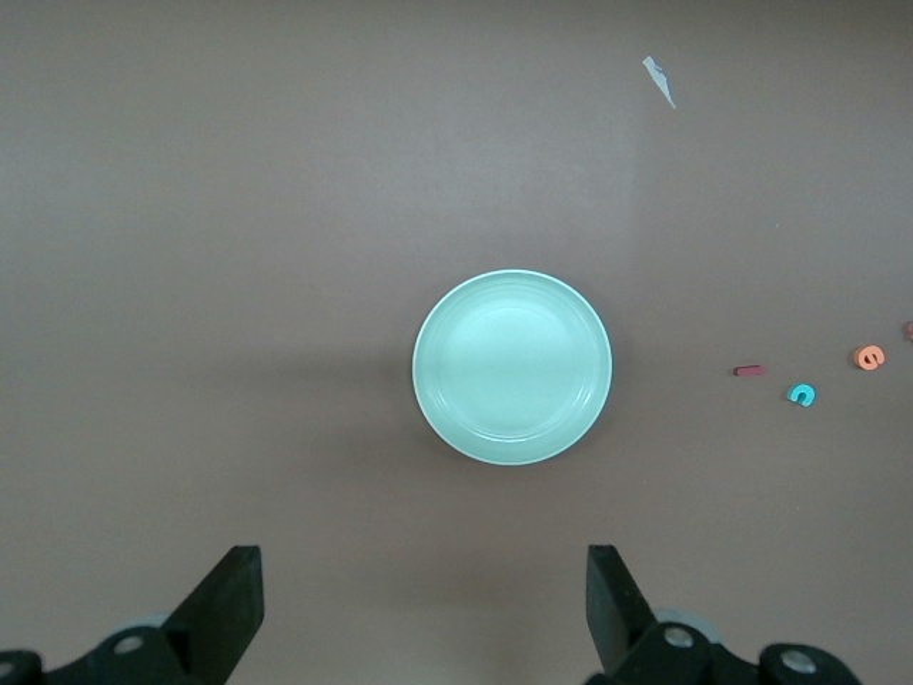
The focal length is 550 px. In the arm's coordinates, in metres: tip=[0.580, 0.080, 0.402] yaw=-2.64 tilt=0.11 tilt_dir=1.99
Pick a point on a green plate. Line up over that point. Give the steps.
Green plate: pixel (511, 367)
Where the gripper would land: (454, 333)
Offset right in the picture ≈ 0.058 m
Offset up in the picture ≈ -0.036 m
Picture right, in the arm's axes = (cos(yaw), sin(yaw)) = (cos(-2.64), sin(-2.64)) = (-0.877, -0.481)
Picture up, in the arm's axes = (-sin(yaw), cos(yaw)) = (0.481, -0.877)
Move = offset right × picture right + offset up × picture up = 0.058 × (-0.877, -0.481) + (-0.036) × (0.481, -0.877) = (-0.068, 0.004) m
Target = tip + move = (0.580, 0.080) + (-0.068, 0.004) = (0.512, 0.084) m
Distance to move = √((-0.068)² + 0.004²) = 0.068 m
Lined up before moving (within 0.02 m)? 0.068 ≥ 0.02, so no
